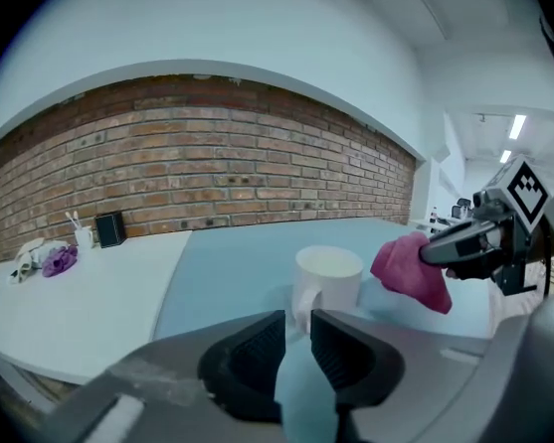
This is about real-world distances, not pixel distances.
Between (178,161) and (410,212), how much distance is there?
200.5cm

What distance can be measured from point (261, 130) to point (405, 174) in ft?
4.61

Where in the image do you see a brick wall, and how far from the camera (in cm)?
(219, 174), 60.7 cm

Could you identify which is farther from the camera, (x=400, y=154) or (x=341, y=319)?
(x=400, y=154)

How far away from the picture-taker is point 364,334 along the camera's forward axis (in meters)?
0.06

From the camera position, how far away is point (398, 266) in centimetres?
15.9

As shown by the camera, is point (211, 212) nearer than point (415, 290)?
No

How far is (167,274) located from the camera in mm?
280

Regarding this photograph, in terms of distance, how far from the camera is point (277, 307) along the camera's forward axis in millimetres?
205

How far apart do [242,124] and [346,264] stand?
0.69m

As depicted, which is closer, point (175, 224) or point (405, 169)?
point (175, 224)

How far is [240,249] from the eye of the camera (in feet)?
1.39

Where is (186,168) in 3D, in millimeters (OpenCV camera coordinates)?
(-364, -217, 552)

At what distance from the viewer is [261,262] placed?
0.35m

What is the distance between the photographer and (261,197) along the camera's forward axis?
69.4 cm

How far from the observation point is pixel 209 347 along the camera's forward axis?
53 mm

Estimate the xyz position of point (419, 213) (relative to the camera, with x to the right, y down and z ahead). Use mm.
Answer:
(1495, -123, 1196)

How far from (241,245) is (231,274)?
15.9cm
